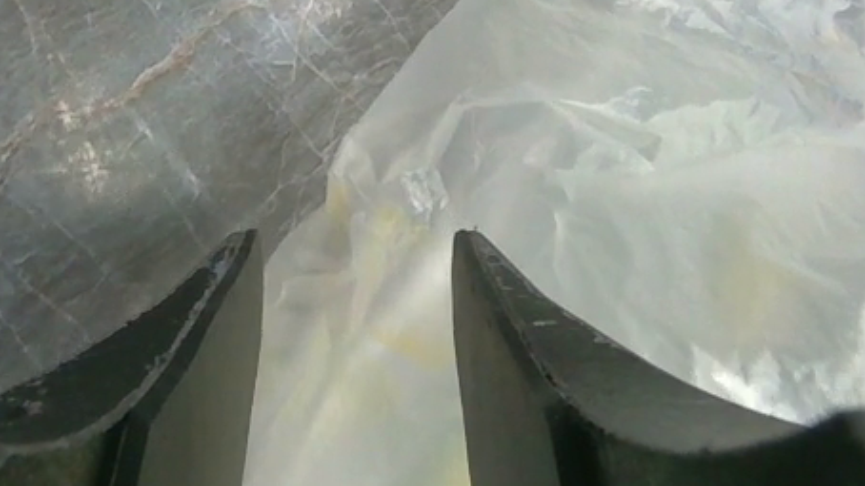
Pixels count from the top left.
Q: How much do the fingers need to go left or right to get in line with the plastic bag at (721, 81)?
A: 84 millimeters to the right
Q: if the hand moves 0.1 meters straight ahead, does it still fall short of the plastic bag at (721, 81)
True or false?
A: false
